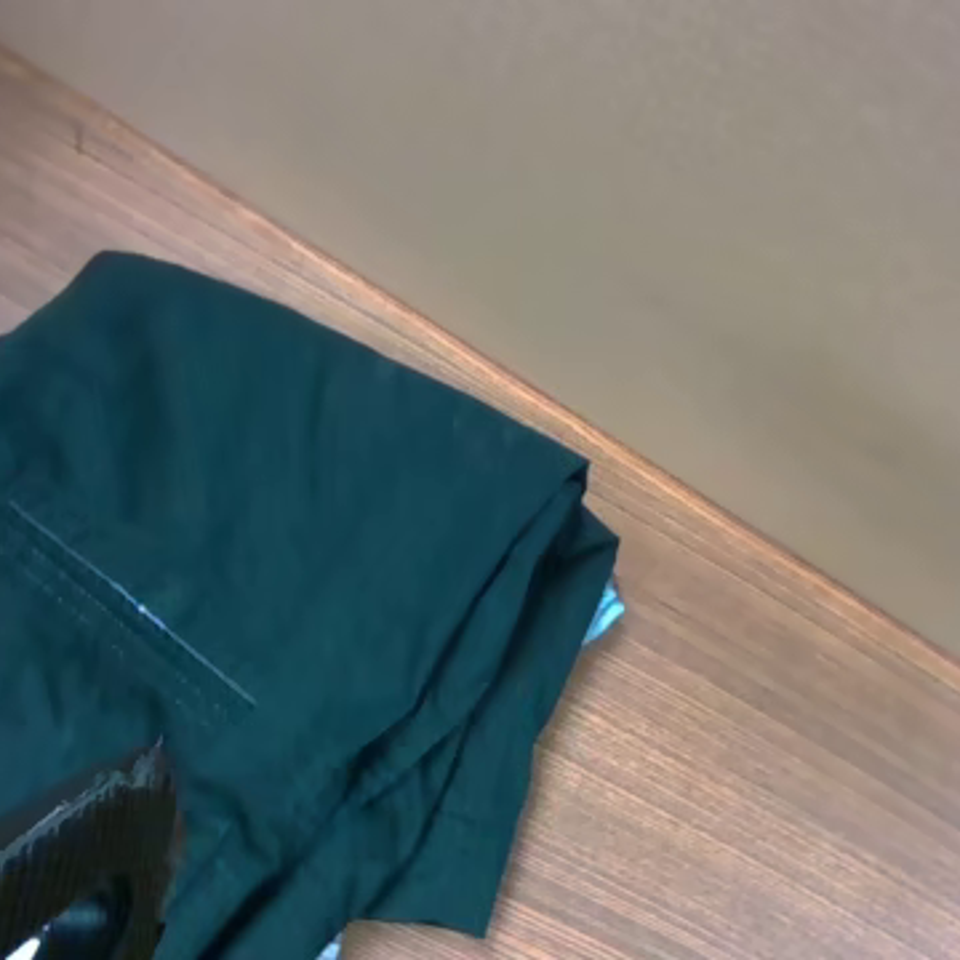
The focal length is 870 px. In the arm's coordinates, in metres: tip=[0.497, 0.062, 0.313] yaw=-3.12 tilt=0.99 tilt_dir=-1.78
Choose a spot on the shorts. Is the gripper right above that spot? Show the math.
Shorts: at (206, 588)
Going straight down, the gripper lands at: (357, 901)
Gap right in the picture ≈ -0.076 m
Gap up in the picture ≈ 0.116 m
Picture right, in the arm's axes = (cos(yaw), sin(yaw)) = (cos(-3.12), sin(-3.12)) = (-1.000, -0.022)
Picture up, in the arm's axes = (-sin(yaw), cos(yaw)) = (0.022, -1.000)
Move = gap right × picture right + gap up × picture up = -0.076 × (-1.000, -0.022) + 0.116 × (0.022, -1.000) = (0.079, -0.114) m
New position = tip + move = (0.497, 0.062) + (0.079, -0.114) = (0.576, -0.052) m
Distance to move = √(0.079² + (-0.114)²) = 0.139 m
Lined up (within 0.02 m)? 0.139 ≥ 0.02, so no
